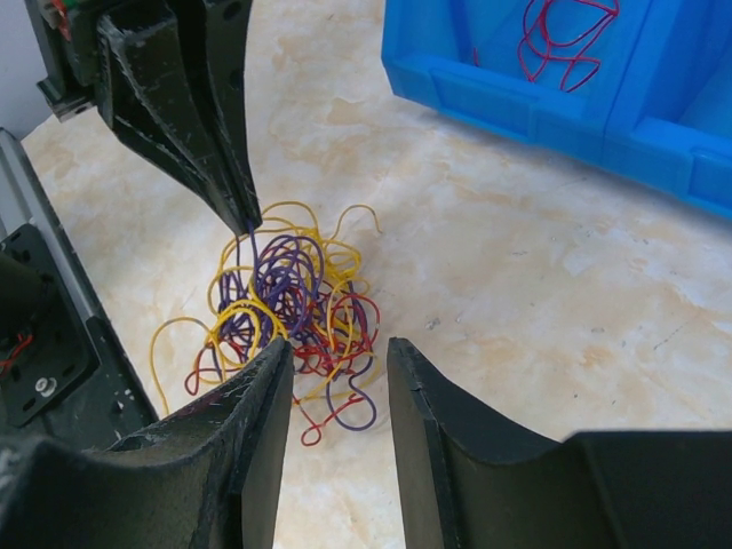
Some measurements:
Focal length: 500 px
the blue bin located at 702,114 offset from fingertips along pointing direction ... 0.176 m
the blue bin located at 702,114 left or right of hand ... right
